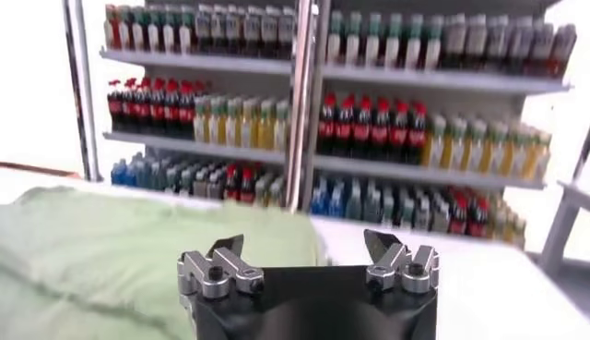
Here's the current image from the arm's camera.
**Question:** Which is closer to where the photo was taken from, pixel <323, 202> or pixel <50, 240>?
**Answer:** pixel <50, 240>

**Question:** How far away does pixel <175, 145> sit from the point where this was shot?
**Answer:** 1337mm

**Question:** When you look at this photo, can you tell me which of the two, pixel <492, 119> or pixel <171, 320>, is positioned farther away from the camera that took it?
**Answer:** pixel <492, 119>

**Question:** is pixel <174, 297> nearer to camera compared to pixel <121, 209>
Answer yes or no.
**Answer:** yes

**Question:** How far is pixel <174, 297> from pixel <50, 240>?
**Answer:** 234mm

